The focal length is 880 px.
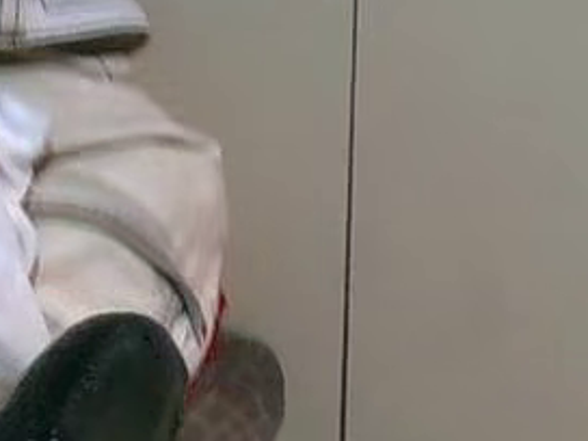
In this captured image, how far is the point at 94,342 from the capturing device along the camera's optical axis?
0.090 metres

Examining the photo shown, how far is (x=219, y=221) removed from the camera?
0.373 m

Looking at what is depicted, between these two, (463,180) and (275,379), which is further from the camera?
(275,379)

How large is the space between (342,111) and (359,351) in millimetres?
184

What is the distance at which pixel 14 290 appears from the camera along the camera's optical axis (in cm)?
27.1

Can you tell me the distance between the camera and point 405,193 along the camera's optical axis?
550 mm

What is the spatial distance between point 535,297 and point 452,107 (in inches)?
5.53

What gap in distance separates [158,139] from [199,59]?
0.202 m

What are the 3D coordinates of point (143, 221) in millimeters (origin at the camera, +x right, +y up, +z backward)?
(-55, -1, -335)

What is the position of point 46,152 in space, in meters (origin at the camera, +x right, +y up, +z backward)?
(-0.090, 0.024, -0.335)

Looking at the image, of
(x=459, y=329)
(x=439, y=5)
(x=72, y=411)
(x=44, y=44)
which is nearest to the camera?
(x=72, y=411)

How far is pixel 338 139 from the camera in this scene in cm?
54.6

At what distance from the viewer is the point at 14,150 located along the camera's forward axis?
0.313 meters

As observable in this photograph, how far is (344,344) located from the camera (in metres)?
0.627

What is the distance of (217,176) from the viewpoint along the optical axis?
371 mm

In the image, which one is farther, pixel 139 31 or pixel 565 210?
pixel 565 210

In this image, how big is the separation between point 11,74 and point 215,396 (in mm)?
298

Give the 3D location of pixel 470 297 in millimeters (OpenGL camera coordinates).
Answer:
(117, -51, -575)

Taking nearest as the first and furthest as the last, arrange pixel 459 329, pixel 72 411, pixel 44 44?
pixel 72 411 < pixel 44 44 < pixel 459 329

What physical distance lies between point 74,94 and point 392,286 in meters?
0.289

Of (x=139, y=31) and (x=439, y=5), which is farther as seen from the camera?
(x=439, y=5)

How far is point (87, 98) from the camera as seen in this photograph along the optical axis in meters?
0.362

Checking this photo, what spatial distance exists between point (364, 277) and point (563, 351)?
144 mm
